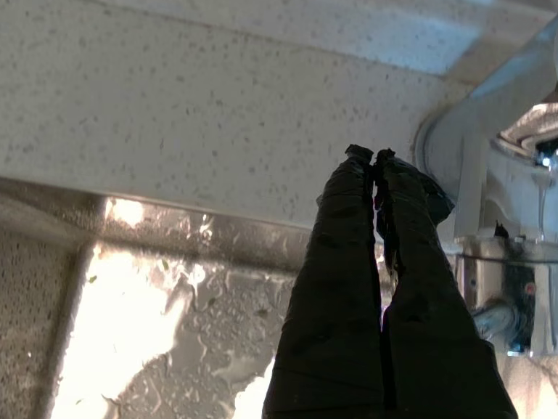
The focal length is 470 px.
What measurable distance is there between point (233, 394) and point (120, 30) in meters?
0.30

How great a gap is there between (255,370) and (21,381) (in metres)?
0.17

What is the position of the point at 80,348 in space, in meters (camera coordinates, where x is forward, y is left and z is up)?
(0.403, 0.161, -0.114)

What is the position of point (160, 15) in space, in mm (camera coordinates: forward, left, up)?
(221, 53, 89)

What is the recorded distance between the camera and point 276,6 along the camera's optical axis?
200 millimetres

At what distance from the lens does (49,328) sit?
0.38m

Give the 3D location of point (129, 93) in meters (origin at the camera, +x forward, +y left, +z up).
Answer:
(0.218, 0.066, 0.052)

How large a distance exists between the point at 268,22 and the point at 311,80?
32mm

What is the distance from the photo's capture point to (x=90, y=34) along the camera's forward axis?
0.22 metres

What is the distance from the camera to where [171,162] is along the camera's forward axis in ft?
0.71

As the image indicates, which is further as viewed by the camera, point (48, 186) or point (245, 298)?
point (245, 298)

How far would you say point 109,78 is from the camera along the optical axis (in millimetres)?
218

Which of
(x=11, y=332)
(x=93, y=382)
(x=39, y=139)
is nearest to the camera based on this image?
(x=39, y=139)

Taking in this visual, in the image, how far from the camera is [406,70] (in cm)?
22.0

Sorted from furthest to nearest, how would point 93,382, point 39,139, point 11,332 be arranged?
point 93,382 > point 11,332 > point 39,139

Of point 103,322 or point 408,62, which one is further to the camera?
point 103,322

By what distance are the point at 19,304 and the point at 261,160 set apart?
8.59 inches

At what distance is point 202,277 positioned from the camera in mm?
411

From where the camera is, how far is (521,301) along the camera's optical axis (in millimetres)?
132

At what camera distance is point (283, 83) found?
22.1 cm

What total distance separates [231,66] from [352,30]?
0.06 meters

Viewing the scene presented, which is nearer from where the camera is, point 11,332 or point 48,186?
point 48,186

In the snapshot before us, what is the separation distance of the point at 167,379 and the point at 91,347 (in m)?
0.07
